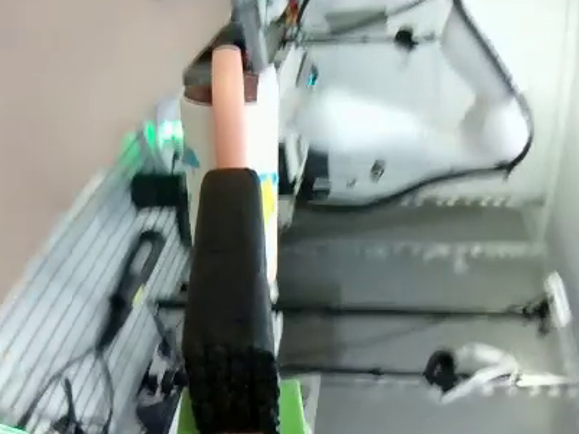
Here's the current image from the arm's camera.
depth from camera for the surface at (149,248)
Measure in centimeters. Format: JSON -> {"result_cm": 94.3}
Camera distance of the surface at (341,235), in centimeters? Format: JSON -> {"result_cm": 433.9}
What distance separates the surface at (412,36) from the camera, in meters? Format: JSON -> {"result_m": 2.392}
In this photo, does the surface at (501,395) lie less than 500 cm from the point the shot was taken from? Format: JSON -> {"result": true}
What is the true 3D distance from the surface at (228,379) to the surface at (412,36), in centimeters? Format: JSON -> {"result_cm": 253.7}
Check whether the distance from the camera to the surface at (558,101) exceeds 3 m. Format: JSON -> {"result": true}
